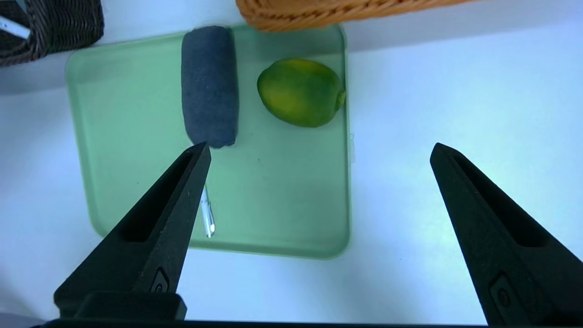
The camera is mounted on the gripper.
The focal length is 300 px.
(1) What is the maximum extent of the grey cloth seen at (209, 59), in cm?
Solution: 12.1 cm
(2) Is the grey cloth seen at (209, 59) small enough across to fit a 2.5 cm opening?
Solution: No
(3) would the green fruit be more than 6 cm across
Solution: Yes
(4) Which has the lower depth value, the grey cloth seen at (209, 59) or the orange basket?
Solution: The orange basket
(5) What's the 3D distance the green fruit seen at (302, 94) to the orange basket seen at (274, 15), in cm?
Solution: 6.8 cm
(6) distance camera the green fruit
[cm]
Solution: 26.4 cm
